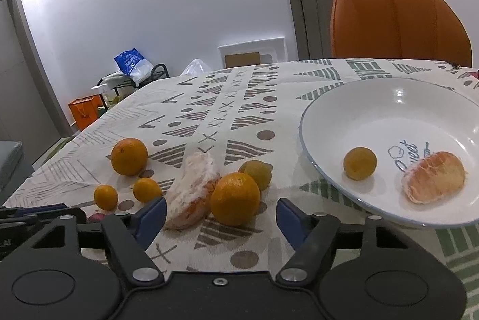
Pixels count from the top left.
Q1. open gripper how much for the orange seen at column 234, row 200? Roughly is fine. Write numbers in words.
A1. Three centimetres.

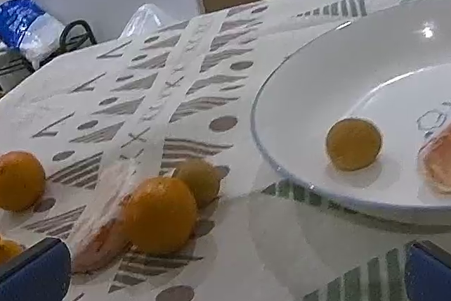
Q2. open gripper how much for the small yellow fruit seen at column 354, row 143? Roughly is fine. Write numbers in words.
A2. Three centimetres.

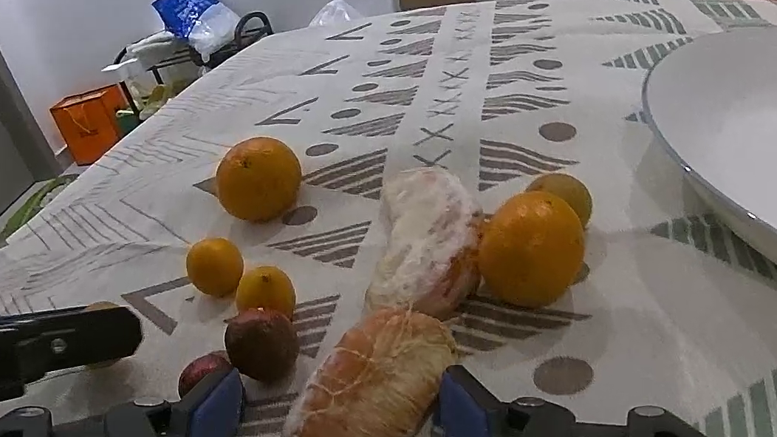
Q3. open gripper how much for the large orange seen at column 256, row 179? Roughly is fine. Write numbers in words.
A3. Four centimetres.

